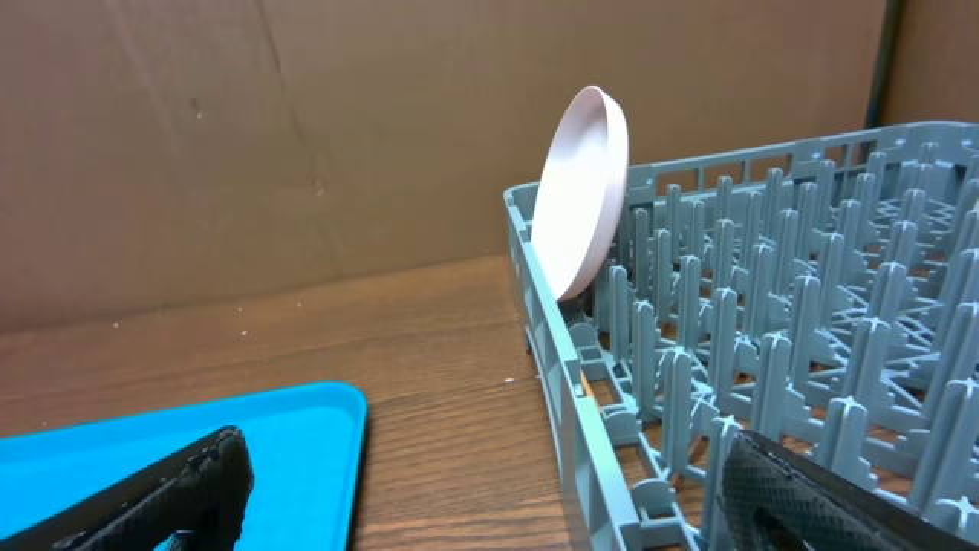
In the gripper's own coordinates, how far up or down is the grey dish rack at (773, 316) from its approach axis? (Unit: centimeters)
It's 12.4 cm down in the gripper's frame.
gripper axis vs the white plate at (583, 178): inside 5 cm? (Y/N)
N
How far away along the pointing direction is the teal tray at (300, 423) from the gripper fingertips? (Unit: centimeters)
That'd be 23.6 cm.
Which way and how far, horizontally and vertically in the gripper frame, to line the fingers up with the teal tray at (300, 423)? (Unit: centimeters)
You'd move 14.8 cm to the left and 20.1 cm down.
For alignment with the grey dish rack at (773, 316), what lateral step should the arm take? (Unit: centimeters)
Around 22.9 cm to the right.
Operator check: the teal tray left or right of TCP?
For the teal tray, it's left.
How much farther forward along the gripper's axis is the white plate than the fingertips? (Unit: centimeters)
The white plate: 38.1 cm.
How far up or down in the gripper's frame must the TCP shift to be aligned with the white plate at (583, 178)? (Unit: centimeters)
You'd move 3.9 cm down.
